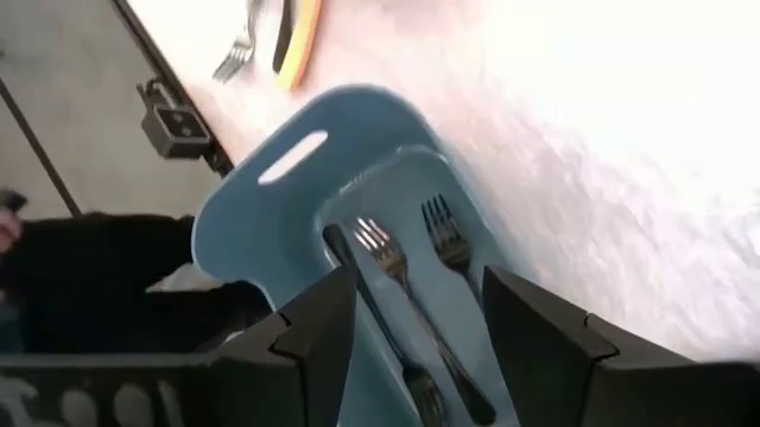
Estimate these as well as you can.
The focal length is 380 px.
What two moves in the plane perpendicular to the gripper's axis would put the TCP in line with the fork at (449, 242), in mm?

Right by 42 mm, down by 69 mm.

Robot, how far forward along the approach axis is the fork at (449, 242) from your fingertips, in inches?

Approximately 7.1 in.

